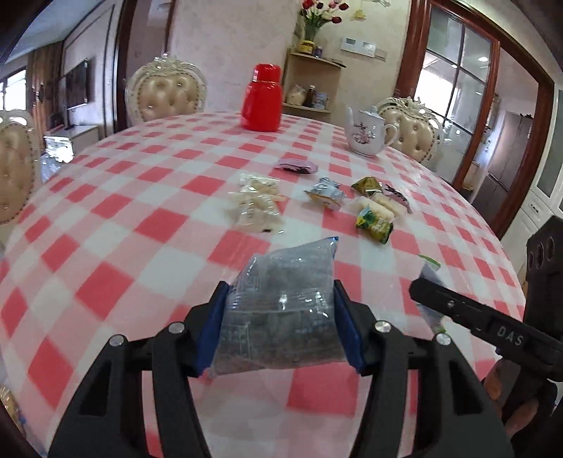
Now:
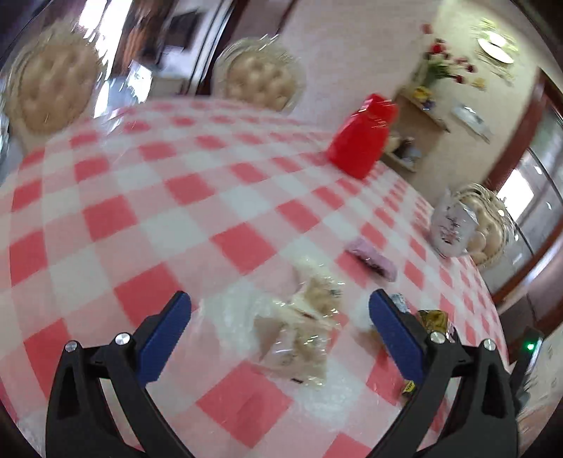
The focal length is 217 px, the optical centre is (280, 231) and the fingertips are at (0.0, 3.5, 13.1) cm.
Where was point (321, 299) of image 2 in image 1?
[262, 188]
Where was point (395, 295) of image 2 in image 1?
[322, 178]
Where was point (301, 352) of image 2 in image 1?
[256, 206]
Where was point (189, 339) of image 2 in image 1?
[189, 231]
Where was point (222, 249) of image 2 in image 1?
[191, 190]
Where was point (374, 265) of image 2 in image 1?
[297, 168]
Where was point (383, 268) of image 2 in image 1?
[304, 166]
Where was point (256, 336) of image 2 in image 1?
[229, 216]
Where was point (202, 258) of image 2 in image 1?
[180, 197]
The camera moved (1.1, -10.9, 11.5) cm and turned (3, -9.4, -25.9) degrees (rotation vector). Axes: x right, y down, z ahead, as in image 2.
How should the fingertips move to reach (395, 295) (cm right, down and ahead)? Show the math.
Match in image 1: (322, 178)
Lens distortion: too large to triangulate
Depth by eye ~ 26.0 cm
Right of the camera ~ 15.8 cm
Down from the camera ~ 8.7 cm
From the fingertips = (right, down, depth) - fingertips = (15.8, 8.7, 26.0) - (0.0, 3.5, 13.1) = (15.8, 5.2, 12.9) cm
Between the fingers? no
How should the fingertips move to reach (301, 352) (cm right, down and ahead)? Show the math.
Match in image 1: (256, 206)
Lens distortion: too large to triangulate
Depth by eye ~ 14.3 cm
Right of the camera ~ 1.5 cm
Down from the camera ~ 9.0 cm
From the fingertips = (right, down, depth) - fingertips = (1.5, 9.0, 14.3) - (0.0, 3.5, 13.1) = (1.5, 5.5, 1.2) cm
Between the fingers? no
